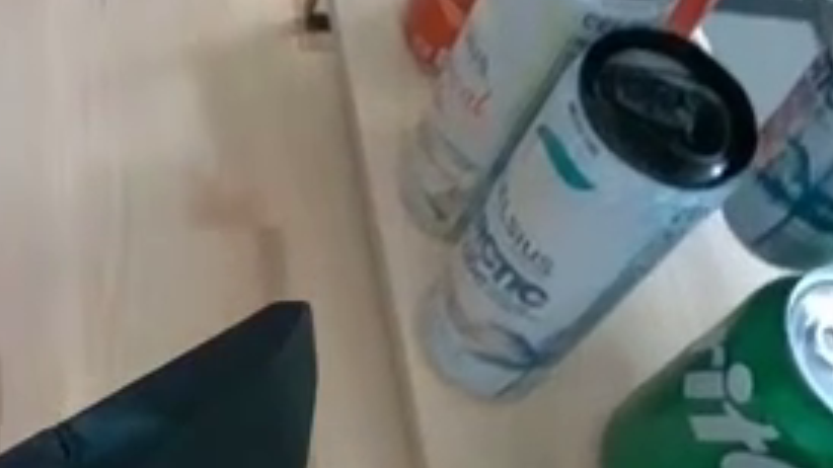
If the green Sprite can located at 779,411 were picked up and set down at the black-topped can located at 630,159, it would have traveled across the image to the left.
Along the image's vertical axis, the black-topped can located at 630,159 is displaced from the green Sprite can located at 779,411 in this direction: up.
